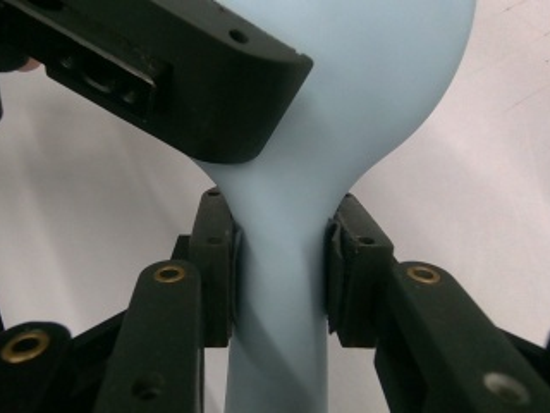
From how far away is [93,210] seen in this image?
177 mm

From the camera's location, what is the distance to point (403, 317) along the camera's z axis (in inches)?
2.63

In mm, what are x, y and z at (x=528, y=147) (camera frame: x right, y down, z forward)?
(133, -31, 207)

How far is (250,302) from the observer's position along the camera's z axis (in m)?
0.08

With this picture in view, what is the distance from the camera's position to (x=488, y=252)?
0.18m

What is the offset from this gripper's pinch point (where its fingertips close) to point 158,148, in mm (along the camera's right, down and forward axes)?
(-62, -37, 82)

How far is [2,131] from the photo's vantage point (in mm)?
195

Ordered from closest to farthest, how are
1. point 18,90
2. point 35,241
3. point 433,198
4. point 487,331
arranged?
point 487,331, point 35,241, point 433,198, point 18,90

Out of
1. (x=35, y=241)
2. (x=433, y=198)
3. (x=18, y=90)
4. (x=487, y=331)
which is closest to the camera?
(x=487, y=331)

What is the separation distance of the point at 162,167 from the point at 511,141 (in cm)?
18.5

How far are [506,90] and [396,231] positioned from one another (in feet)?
0.39

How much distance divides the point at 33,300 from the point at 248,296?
0.410 ft

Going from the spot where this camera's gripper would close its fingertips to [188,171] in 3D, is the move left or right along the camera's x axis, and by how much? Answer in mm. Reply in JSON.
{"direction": "left", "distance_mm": 44}

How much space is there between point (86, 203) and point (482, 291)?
187 millimetres

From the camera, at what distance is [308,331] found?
0.281ft

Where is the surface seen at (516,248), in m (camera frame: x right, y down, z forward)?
(0.110, 0.019, 0.179)

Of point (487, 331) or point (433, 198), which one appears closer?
point (487, 331)

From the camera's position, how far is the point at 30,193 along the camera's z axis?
0.587 feet

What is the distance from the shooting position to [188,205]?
0.18 metres

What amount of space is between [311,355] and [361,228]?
3.1cm

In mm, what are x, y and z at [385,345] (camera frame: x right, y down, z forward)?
(22, 27, 75)

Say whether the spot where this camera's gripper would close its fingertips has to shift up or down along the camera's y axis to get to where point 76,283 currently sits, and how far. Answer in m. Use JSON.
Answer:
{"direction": "down", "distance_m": 0.028}

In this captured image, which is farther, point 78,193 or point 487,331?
point 78,193

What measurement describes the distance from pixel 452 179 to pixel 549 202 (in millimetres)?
45

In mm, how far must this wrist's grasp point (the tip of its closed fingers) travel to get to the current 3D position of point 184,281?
48

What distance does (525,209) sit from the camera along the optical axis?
189mm

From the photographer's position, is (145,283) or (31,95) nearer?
(145,283)
